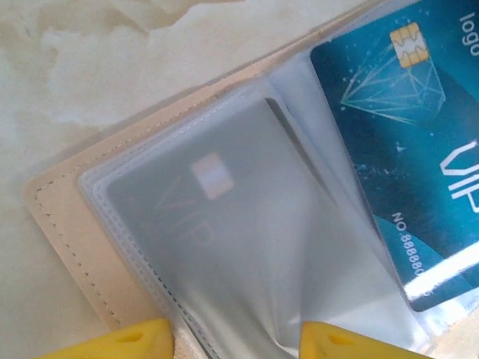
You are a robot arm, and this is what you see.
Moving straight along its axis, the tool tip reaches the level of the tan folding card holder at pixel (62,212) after 1.8 centimeters.
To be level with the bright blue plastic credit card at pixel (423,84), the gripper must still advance 4.1 centimeters.
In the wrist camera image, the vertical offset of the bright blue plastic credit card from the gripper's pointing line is 5.8 centimeters up.
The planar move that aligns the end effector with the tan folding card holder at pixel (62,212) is 4.7 centimeters to the left and 2.7 centimeters up.
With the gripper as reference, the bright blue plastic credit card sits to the right.
